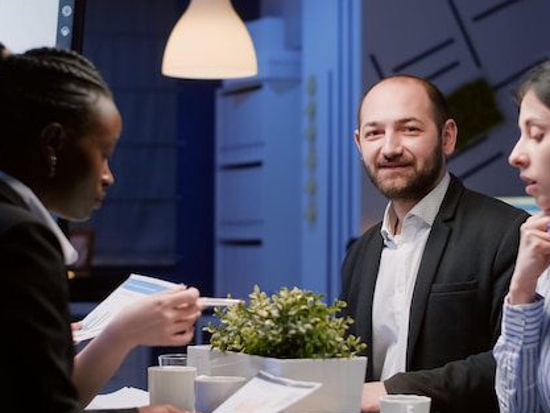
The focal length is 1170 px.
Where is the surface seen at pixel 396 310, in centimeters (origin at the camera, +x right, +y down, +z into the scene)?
(32, 27, 304)

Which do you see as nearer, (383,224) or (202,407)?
(202,407)

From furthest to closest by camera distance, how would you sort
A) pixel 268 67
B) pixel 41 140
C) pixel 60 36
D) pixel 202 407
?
pixel 268 67
pixel 60 36
pixel 202 407
pixel 41 140

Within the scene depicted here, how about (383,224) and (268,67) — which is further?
(268,67)

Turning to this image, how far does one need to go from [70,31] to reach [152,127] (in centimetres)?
467

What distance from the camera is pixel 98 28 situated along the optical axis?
7.38 meters

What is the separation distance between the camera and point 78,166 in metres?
1.72

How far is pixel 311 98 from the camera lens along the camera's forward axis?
264 inches

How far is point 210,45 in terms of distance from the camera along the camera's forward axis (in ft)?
18.3

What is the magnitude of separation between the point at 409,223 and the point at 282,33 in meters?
4.23

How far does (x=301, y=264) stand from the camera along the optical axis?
7.16 metres

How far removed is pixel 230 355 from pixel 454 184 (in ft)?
4.08

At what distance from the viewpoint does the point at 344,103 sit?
20.7 feet

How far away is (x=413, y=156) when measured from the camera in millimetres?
3119

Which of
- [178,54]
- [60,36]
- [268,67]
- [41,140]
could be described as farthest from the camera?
[268,67]

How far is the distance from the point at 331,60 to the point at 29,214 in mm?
4965

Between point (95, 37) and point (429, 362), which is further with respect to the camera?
point (95, 37)

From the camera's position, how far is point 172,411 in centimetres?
203

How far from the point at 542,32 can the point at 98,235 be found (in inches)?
117

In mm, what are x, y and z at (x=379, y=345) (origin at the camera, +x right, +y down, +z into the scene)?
(272, 361, 3040)

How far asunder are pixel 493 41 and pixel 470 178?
2.58ft

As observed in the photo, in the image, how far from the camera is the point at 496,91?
6.36 metres

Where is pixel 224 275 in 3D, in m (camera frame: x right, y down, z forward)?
(-0.32, 0.44, 7.54)
